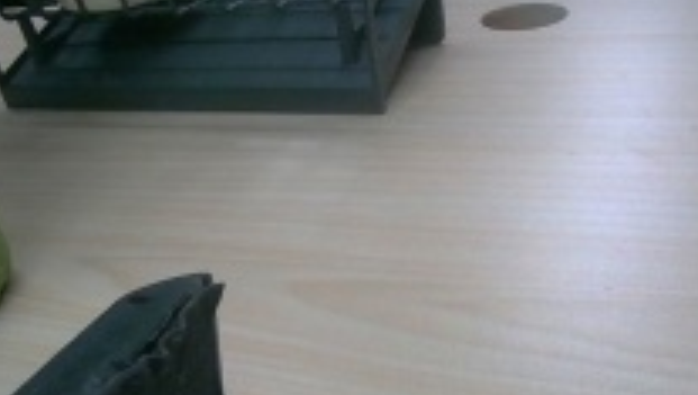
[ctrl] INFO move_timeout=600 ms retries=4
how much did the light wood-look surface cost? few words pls Can't tell from the photo
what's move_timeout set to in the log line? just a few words 600 ms
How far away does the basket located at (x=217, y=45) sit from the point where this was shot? 387 mm
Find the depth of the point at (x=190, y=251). 258 mm
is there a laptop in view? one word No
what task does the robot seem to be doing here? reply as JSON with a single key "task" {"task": "unclear, possibly loading or unloading a dish rack"}
